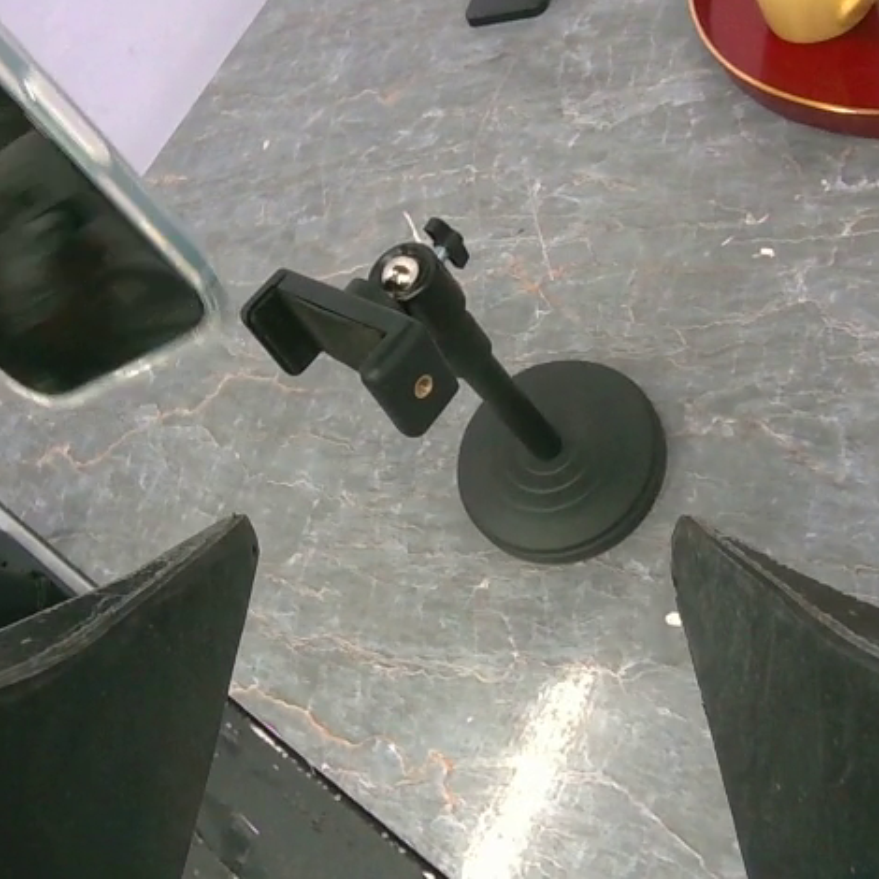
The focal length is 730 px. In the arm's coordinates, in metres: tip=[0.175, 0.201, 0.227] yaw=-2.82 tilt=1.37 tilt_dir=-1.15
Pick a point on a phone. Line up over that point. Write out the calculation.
Phone: pixel (28, 225)
Spot straight below the gripper: (673, 685)
Offset right in the picture: about -0.072 m
Offset up in the picture: about 0.061 m
Picture right, in the arm's axes = (cos(yaw), sin(yaw)) = (cos(-2.82), sin(-2.82)) = (-0.949, -0.316)
Picture up, in the arm's axes = (-sin(yaw), cos(yaw)) = (0.316, -0.949)
Move = offset right * picture right + offset up * picture up = -0.072 * (-0.949, -0.316) + 0.061 * (0.316, -0.949) = (0.088, -0.035) m
Target = tip + move = (0.175, 0.201) + (0.088, -0.035) = (0.263, 0.166) m
Distance to move = sqrt(0.088^2 + (-0.035)^2) = 0.095 m
Lined up already (within 0.02 m)? 0.095 >= 0.02, so no
